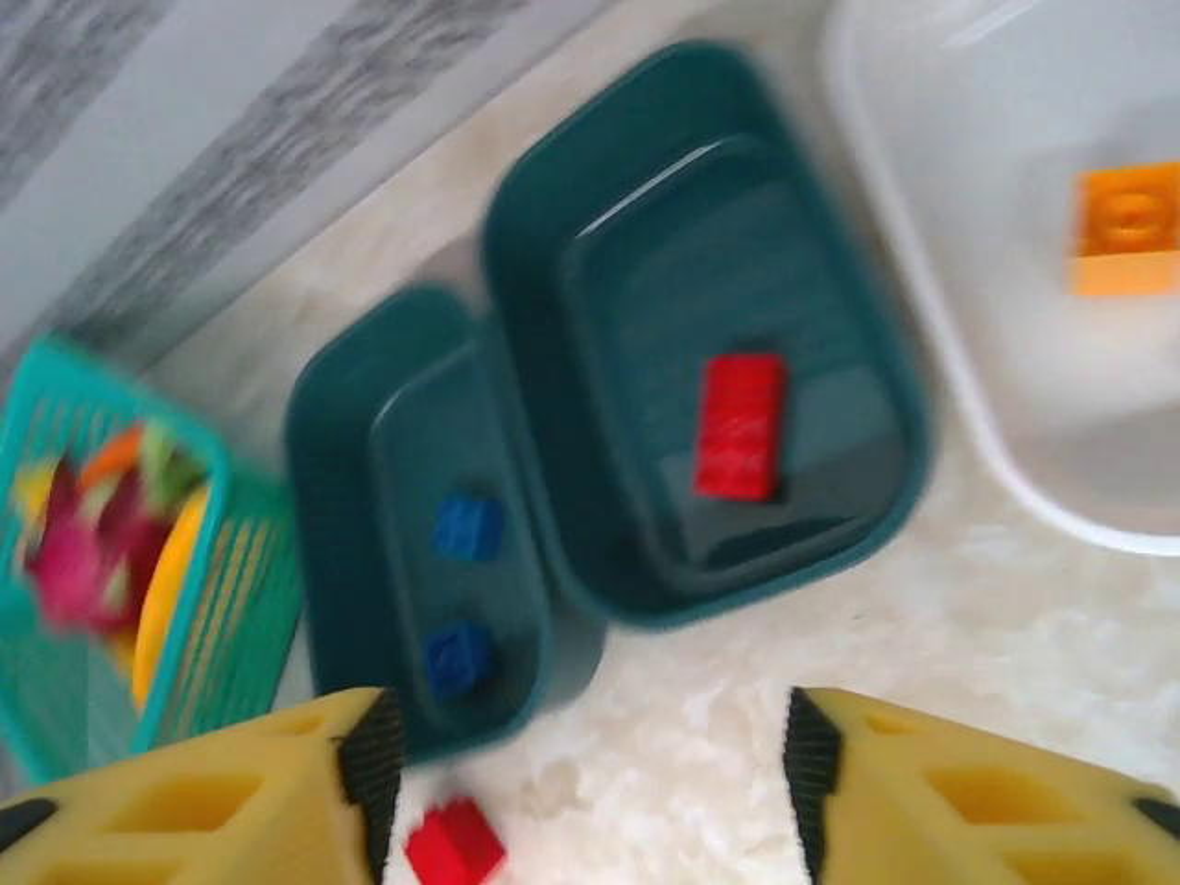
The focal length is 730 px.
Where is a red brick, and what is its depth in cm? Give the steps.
Location: (740, 424)
Edges: (735, 499), (744, 354)
Size in pixels = sqrt((744 - 735)^2 + (499 - 354)^2) = 145 px
Actual size ≈ 6.5 cm
Distance from the camera = focal length * actual size / size in pixels = 730 * 6.5 / 145 = 32.7 cm
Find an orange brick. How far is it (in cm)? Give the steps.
Location: (1127, 233)
Edges: (1126, 166), (1126, 295)
Size in pixels = 295 - 166 = 129 px
Actual size ≈ 4.4 cm
Distance from the camera = focal length * actual size / size in pixels = 730 * 4.4 / 129 = 24.9 cm
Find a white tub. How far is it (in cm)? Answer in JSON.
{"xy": [998, 277], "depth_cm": 29.0}
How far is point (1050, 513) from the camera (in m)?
0.218
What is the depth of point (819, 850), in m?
0.086
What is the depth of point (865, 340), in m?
0.315
